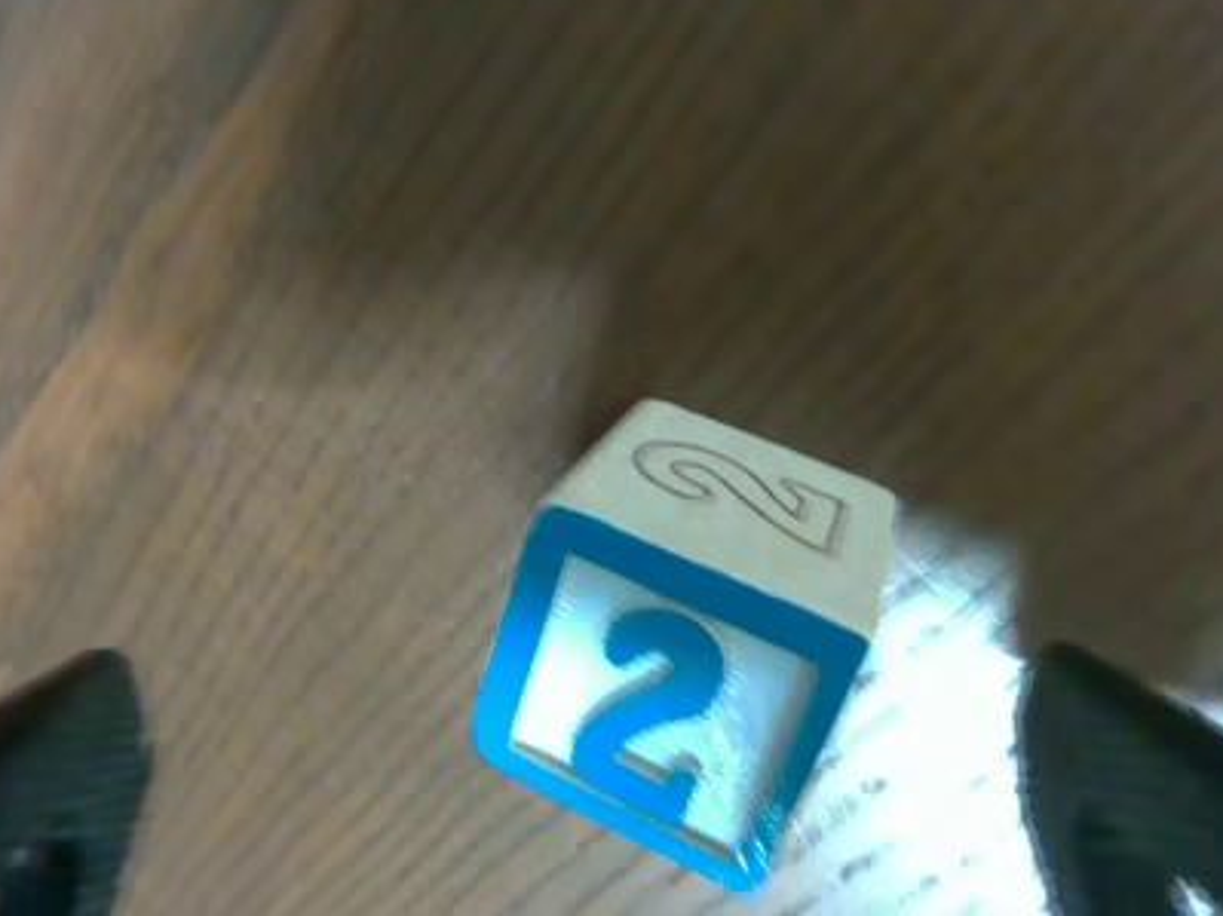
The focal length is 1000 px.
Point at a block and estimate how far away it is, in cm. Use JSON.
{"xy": [694, 598], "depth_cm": 8.0}
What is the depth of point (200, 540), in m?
0.141
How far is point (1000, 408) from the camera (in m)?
0.097
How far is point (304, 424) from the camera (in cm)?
12.9
